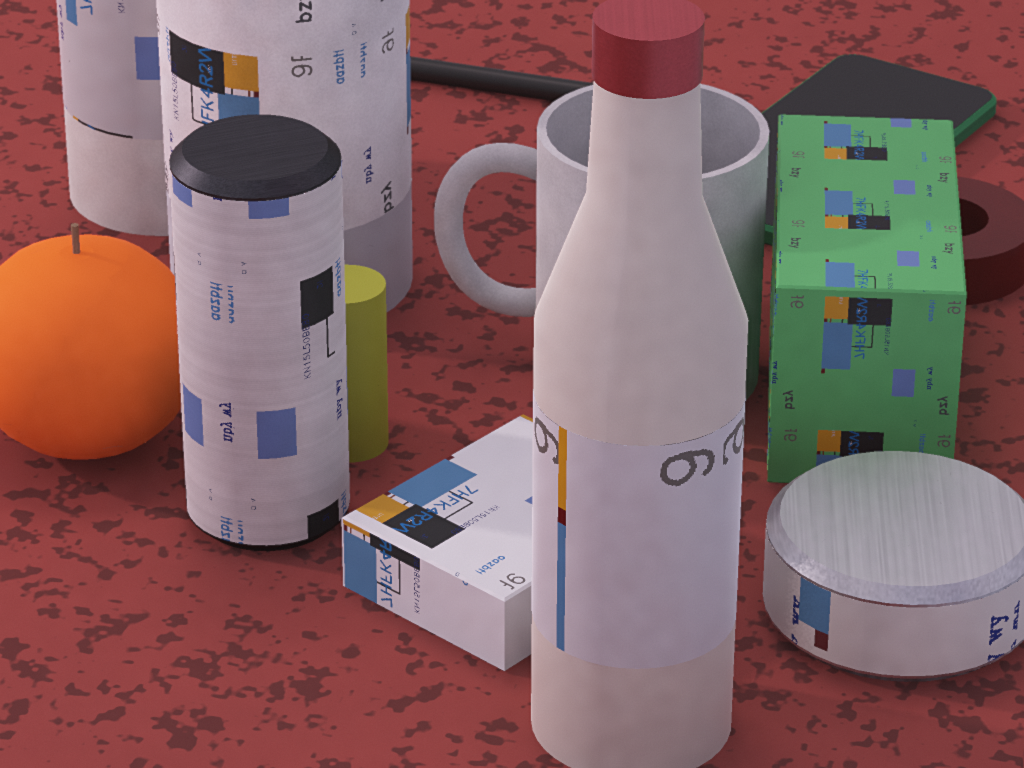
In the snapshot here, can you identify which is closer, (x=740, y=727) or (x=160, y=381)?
(x=740, y=727)

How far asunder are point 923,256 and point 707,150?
106 millimetres

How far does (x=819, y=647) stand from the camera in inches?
43.12

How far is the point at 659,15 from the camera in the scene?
3.149 ft

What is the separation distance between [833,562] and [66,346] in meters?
0.259

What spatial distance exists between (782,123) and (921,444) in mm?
139

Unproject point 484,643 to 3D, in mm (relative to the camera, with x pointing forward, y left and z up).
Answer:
(1099, 8, -79)

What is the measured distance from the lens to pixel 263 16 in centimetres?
121.0

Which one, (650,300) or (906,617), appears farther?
(906,617)

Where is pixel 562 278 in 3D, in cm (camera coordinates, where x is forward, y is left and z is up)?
(99.1, -1.4, 2.9)

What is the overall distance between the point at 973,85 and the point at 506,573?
422mm

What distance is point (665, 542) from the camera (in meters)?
1.010

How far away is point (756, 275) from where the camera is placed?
3.992 ft

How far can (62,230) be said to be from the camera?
1342mm

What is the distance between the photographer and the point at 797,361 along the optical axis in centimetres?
116.7

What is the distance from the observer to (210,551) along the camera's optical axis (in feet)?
3.790

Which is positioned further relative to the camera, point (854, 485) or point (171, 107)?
point (171, 107)
